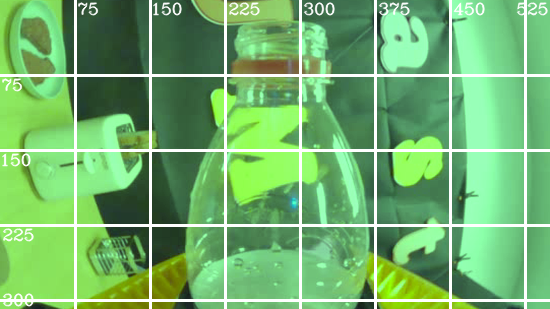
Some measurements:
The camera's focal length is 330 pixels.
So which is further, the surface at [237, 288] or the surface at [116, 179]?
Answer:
That's the surface at [116, 179].
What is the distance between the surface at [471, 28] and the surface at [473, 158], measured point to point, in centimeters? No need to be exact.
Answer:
Looks like 66 cm.
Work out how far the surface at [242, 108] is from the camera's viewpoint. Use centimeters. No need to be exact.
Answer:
Somewhere near 10 cm.
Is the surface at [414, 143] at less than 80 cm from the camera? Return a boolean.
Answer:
false
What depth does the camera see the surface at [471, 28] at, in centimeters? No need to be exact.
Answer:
Approximately 118 cm.
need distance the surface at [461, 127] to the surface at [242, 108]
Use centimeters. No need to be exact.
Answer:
That's roughly 136 cm.
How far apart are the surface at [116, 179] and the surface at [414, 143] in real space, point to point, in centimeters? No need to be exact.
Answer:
The distance is about 100 cm.
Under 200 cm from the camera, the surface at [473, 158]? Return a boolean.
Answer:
true
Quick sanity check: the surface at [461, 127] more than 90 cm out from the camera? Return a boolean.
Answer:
true
